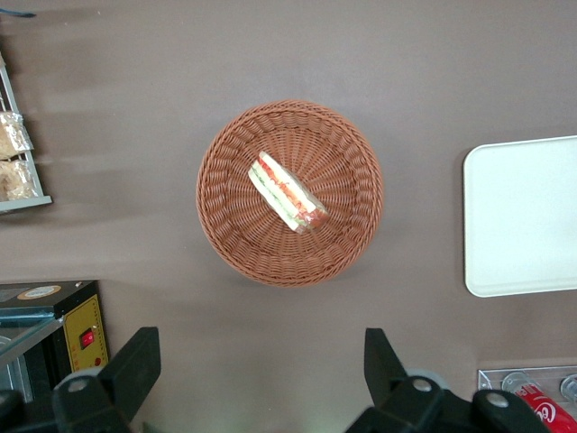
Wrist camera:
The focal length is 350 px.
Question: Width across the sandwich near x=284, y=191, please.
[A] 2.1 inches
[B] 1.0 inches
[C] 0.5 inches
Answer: A

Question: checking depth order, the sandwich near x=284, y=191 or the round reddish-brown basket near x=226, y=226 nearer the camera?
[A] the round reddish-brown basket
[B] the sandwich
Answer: B

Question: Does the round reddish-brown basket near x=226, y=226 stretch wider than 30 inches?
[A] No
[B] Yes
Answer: A

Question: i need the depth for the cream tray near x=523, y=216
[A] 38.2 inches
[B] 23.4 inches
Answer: B

